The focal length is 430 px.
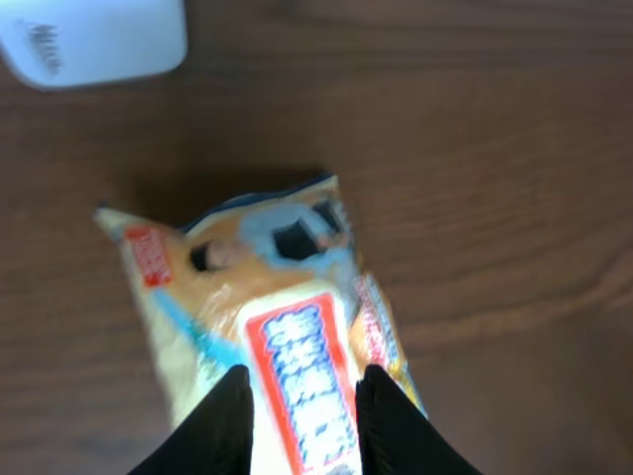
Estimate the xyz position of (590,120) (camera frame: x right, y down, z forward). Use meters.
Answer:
(0.209, -0.089, 0.333)

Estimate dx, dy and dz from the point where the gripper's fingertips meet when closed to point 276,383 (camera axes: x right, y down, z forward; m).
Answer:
(-0.014, 0.031, 0.095)

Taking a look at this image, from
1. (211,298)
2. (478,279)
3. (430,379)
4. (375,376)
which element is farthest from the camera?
(478,279)

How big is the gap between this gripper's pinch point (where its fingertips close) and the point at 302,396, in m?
0.105

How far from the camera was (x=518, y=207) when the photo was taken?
0.302m

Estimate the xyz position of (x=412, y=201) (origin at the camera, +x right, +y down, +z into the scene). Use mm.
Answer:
(62, -24, 281)

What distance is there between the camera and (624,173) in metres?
0.333

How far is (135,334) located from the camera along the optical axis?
22.4cm

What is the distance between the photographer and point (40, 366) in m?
0.209

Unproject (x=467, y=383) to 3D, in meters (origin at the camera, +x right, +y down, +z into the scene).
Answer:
(0.094, 0.091, 0.270)

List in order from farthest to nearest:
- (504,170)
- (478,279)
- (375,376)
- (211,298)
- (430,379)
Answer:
(504,170) → (478,279) → (430,379) → (211,298) → (375,376)

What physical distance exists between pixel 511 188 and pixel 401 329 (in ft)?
0.425

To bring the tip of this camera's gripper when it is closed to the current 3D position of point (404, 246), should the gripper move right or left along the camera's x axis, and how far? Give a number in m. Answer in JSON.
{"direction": "right", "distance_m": 0.060}

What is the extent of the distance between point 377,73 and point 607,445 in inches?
11.49

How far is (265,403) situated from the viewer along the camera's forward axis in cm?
18.7

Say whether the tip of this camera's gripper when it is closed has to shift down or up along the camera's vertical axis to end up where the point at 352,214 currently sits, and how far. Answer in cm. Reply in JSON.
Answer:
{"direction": "up", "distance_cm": 4.8}

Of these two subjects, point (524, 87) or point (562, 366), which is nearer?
point (562, 366)

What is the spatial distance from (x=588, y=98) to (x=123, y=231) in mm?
348

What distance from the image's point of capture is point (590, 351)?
11.73 inches

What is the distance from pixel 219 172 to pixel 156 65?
69 millimetres

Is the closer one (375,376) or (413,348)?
(375,376)

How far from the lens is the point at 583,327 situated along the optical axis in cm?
30.0

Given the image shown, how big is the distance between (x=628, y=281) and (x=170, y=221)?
321 millimetres

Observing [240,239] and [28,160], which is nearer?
[240,239]

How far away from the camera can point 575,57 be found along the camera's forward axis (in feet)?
1.118

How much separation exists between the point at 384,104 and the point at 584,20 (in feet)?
0.661

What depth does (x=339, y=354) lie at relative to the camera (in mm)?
201
